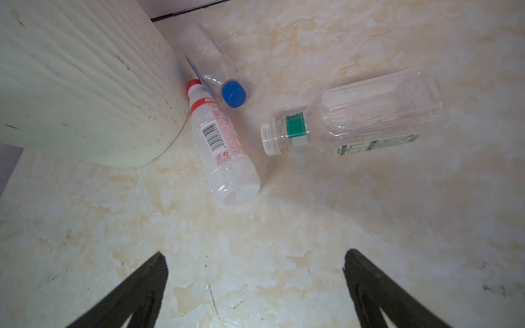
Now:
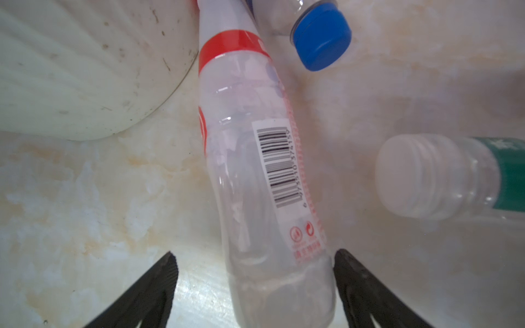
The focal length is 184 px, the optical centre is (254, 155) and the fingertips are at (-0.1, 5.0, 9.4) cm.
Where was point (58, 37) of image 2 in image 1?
[135, 117]
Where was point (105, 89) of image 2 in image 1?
[149, 134]
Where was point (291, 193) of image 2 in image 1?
[218, 144]
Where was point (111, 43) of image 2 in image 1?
[151, 116]
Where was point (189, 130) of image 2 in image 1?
[188, 149]
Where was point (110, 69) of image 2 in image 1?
[151, 125]
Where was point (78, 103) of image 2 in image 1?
[139, 142]
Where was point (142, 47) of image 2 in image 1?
[162, 115]
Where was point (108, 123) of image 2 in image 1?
[150, 153]
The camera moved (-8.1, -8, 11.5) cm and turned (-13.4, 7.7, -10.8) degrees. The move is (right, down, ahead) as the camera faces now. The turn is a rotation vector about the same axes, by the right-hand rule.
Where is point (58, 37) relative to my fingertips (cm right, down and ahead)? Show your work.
In image 1: (135, 117)
Lens distortion: small
With the camera's turn undone = (135, 117) rotated by (13.4, -7.7, 10.8) degrees = (97, 32)
Disparity in x = 97 − 58 = 39 px
Pixels from centre = 97 − 254 = -157 px
Depth = (focal length × move right − pixels from centre × move ahead) ÷ disparity = (184 × (-8.1) − (-157) × 11.5) ÷ 39 = (-1490.4 − (-1805.5)) ÷ 39 = 315.1 ÷ 39 = 8.1 cm
Right of the camera ≈ -8.7 cm
Down from the camera ≈ -4.9 cm
From the fingertips = (right, down, depth) − fingertips = (-8.7, -4.9, 8.1) − (-0.1, 5.0, 9.4) = (-8.6, -9.9, -1.3) cm
Would the fingertips close on that exact spot? no
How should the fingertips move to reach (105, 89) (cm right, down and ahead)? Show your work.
In image 1: (149, 134)
Lens distortion: small
With the camera's turn undone = (149, 134) rotated by (13.4, -7.7, 10.8) degrees = (115, 58)
Disparity in y = 58 − 89 = -31 px
Pixels from centre = 58 − 155 = -97 px
Depth = (focal length × move down − pixels from centre × move ahead) ÷ disparity = (184 × (-8) − (-97) × 11.5) ÷ (-31) = (-1472 − (-1115.5)) ÷ (-31) = -356.5 ÷ (-31) = 11.5 cm
Right of the camera ≈ -9.4 cm
Down from the camera ≈ -3.9 cm
From the fingertips = (right, down, depth) − fingertips = (-9.4, -3.9, 11.5) − (-0.1, 5.0, 9.4) = (-9.3, -8.9, 2.1) cm
Would the fingertips close on that exact spot? no
